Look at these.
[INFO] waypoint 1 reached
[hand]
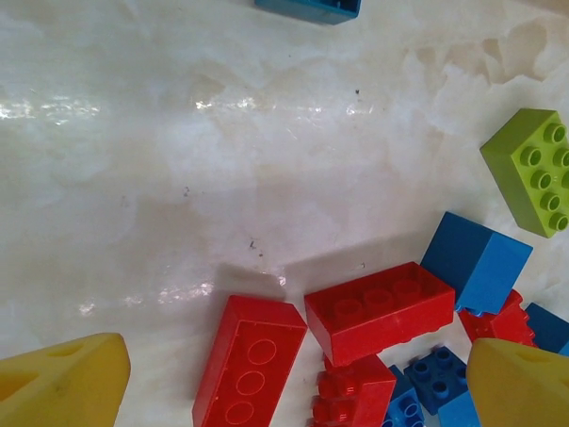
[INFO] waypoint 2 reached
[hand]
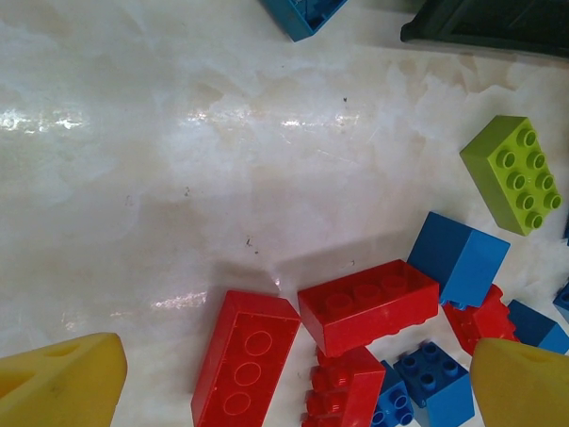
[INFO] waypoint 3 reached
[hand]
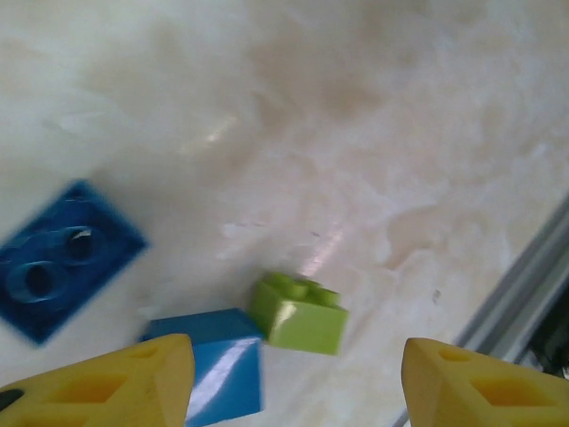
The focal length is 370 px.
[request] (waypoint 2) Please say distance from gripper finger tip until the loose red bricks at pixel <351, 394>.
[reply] about 0.106 m
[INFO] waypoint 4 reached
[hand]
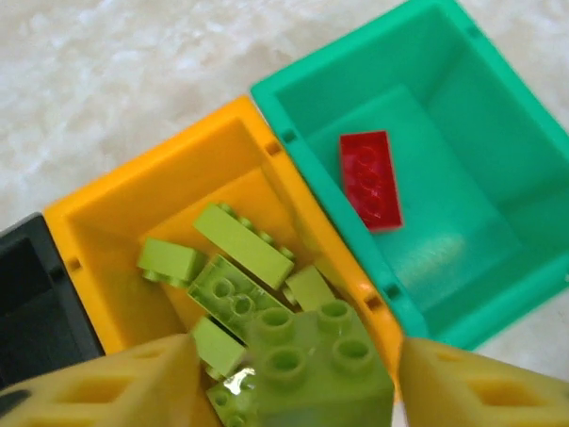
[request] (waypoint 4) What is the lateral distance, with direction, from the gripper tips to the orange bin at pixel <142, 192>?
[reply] left by 0.085 m
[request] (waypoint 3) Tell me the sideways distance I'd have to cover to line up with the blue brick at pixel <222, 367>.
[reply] left by 0.027 m
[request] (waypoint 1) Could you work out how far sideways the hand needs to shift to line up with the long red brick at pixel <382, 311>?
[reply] right by 0.038 m
